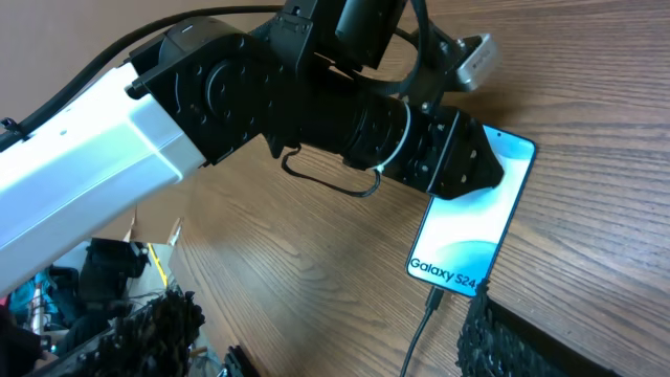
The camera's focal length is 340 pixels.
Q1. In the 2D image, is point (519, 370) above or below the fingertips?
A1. below

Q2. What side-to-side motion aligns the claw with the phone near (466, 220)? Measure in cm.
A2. right 13.1cm

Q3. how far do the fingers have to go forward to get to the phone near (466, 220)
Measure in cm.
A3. approximately 21.9cm

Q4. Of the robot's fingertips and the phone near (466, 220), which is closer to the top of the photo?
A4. the phone near (466, 220)

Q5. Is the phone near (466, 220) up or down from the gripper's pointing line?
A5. down

